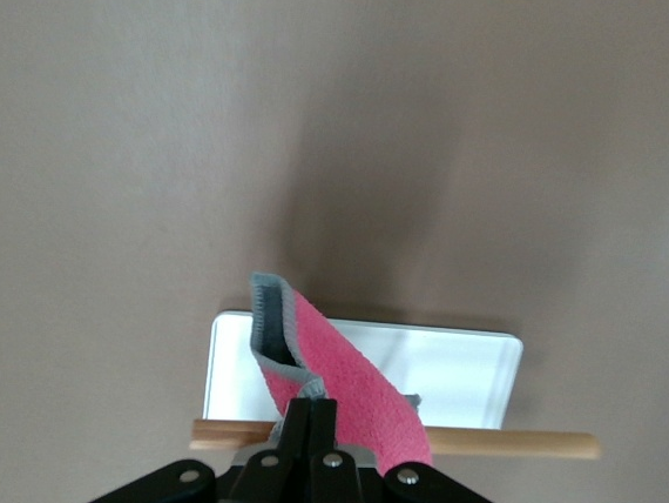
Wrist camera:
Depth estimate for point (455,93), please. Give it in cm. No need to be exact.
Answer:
The depth is 31cm.
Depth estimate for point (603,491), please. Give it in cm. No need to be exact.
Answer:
The depth is 42cm.
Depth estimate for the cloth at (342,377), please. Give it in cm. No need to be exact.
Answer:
The depth is 19cm.
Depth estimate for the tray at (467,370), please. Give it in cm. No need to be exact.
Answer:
The depth is 36cm.
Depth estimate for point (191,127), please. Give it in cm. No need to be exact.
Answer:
The depth is 29cm.
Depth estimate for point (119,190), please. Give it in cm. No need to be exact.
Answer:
The depth is 29cm.
